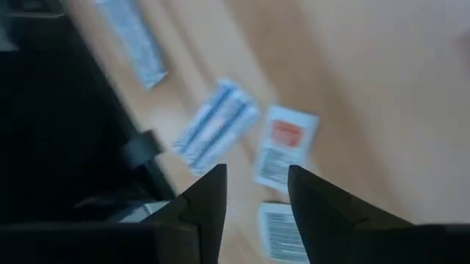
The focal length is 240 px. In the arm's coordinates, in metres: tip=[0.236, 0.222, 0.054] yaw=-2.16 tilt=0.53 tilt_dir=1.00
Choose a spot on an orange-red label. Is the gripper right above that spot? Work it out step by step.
Orange-red label: pixel (288, 132)
Where the gripper would land: (296, 134)
Error right in the picture ~ -0.005 m
Error up in the picture ~ 0.000 m
Picture right, in the arm's axes = (cos(yaw), sin(yaw)) = (cos(-2.16), sin(-2.16)) = (-0.556, -0.831)
Picture up, in the arm's axes = (-sin(yaw), cos(yaw)) = (0.831, -0.556)
Move = error right * picture right + error up * picture up = -0.005 * (-0.556, -0.831) + 0.000 * (0.831, -0.556) = (0.003, 0.004) m
New position = tip + move = (0.236, 0.222) + (0.003, 0.004) = (0.239, 0.226) m
Distance to move = sqrt(0.003**2 + 0.004**2) = 0.005 m
Lined up (within 0.02 m)? 0.005 < 0.02, so yes
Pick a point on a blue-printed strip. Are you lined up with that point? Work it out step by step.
Blue-printed strip: pixel (242, 107)
Where the gripper would land: (296, 134)
Error right in the picture ~ -0.040 m
Error up in the picture ~ 0.013 m
Picture right, in the arm's axes = (cos(yaw), sin(yaw)) = (cos(-2.16), sin(-2.16)) = (-0.556, -0.831)
Picture up, in the arm's axes = (-sin(yaw), cos(yaw)) = (0.831, -0.556)
Move = error right * picture right + error up * picture up = -0.040 * (-0.556, -0.831) + 0.013 * (0.831, -0.556) = (0.033, 0.026) m
New position = tip + move = (0.236, 0.222) + (0.033, 0.026) = (0.269, 0.248) m
Distance to move = sqrt(0.033**2 + 0.026**2) = 0.042 m
Lined up (within 0.02 m)? 0.042 >= 0.02, so no
